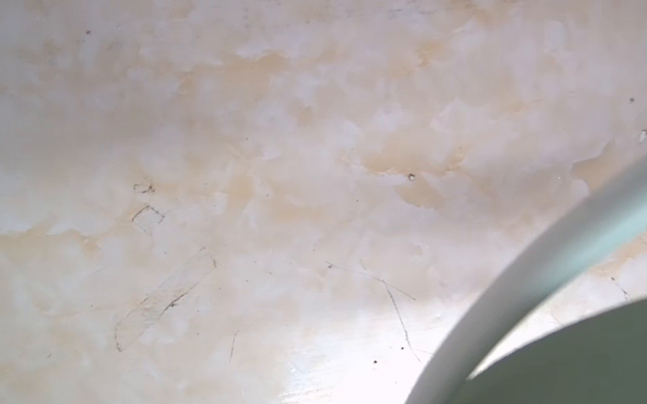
<question>Pixel (154, 1) is how far from the camera?</question>
<answer>0.264 metres</answer>
<question>Work out how far pixel (3, 282) is from the camera's viewpoint.</question>
<answer>0.268 metres</answer>
<question>Pixel (641, 92) closer than 0.1 metres to the lens? Write 1 for yes and 0 for no.</question>
<answer>0</answer>
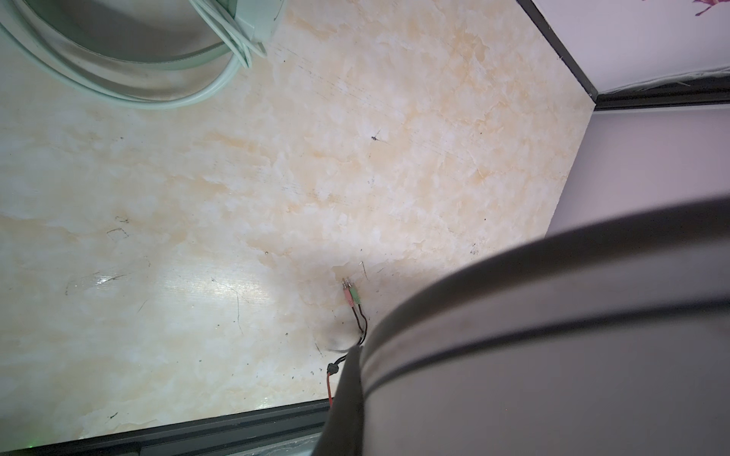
<question>Pixel (161, 261) is how far from the camera?</question>
<answer>0.278 metres</answer>
<question>Work out how far pixel (79, 257) is from the camera's viewpoint.</question>
<answer>0.245 metres</answer>
<question>Pixel (583, 36) closer than 0.2 metres to the lens? Write 1 for yes and 0 for no.</question>
<answer>0</answer>
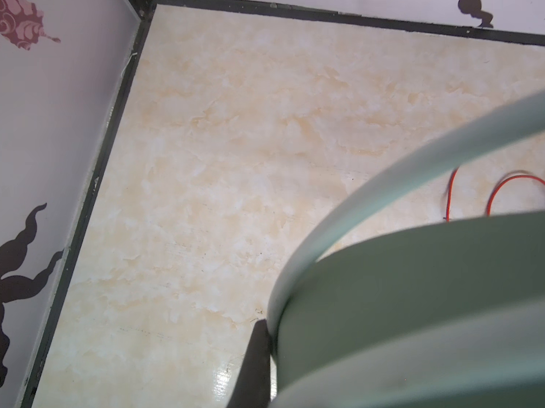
<question>Pixel (0, 37) is how far from the camera?</question>
<answer>0.294 metres</answer>
<question>Work out how far pixel (322, 191) is from the camera's viewpoint.</question>
<answer>0.371 metres</answer>
<question>Pixel (474, 30) closer than 0.3 metres to the lens? Write 1 for yes and 0 for no.</question>
<answer>0</answer>
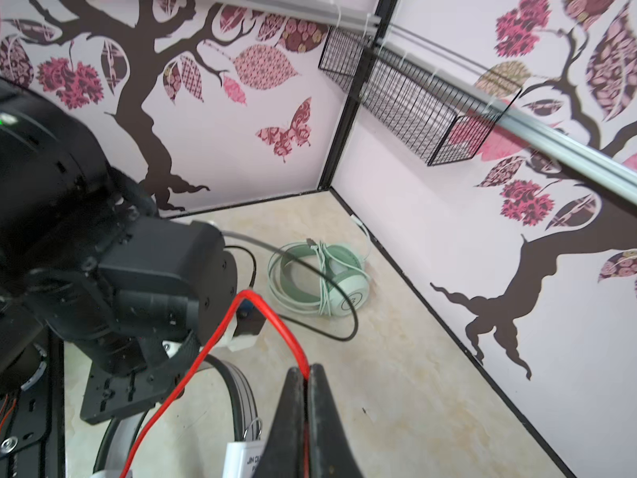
<question>Pixel (440, 295) is how far from the camera?</question>
<answer>0.716 metres</answer>
<question>Work out how far pixel (403, 373) is from the camera's viewpoint.</question>
<answer>0.565 metres</answer>
<question>Pixel (114, 172) closer than 0.13 metres to the lens? Write 1 for yes and 0 for no.</question>
<answer>0</answer>
